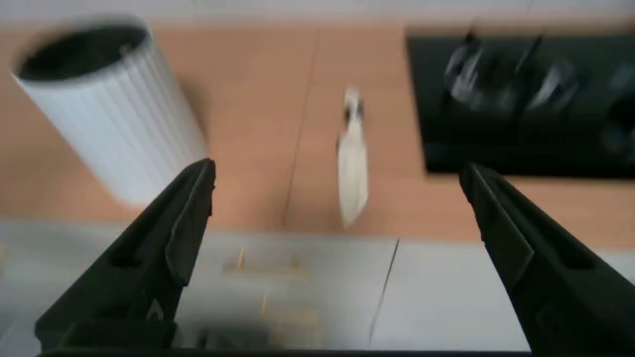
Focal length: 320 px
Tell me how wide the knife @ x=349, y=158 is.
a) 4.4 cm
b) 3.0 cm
a) 4.4 cm
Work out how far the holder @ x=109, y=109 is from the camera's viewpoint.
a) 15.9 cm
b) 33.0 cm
b) 33.0 cm
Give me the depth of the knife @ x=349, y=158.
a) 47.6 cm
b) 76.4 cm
a) 47.6 cm
